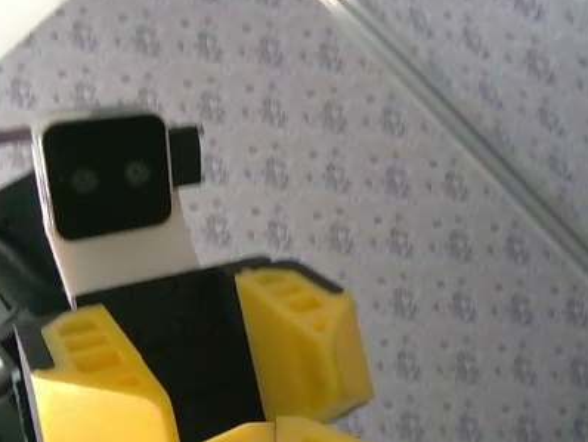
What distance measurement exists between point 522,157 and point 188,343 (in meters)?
0.72

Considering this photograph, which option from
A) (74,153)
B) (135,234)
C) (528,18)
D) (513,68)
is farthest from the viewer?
(513,68)

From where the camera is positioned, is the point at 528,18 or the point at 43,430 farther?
the point at 528,18

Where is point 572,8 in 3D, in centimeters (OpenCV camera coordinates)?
(25.8, -19.7, 54.6)

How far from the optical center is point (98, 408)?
0.13 m

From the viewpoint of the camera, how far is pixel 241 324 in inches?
7.84

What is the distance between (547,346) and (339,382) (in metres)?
0.81

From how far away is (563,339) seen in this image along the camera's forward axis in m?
0.86

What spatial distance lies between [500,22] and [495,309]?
16.07 inches

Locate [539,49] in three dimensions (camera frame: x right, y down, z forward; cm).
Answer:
(25.9, -18.0, 61.9)

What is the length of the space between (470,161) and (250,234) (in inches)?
13.30

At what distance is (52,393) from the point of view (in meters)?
0.13

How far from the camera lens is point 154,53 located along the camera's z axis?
2.647 ft

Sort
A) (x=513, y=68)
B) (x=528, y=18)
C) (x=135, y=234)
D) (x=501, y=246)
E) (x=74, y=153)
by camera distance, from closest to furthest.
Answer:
(x=74, y=153), (x=135, y=234), (x=528, y=18), (x=513, y=68), (x=501, y=246)

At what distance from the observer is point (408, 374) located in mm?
825

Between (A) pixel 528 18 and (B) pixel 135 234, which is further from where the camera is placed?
(A) pixel 528 18

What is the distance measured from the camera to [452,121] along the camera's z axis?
0.83 metres

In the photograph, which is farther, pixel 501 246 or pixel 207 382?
pixel 501 246

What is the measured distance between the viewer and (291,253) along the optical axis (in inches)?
32.09

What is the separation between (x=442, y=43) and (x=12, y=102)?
58.2 cm

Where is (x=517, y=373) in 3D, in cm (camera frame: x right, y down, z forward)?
(32.4, 22.1, 84.5)

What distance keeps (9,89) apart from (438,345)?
0.70 metres

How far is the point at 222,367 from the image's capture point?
207 millimetres
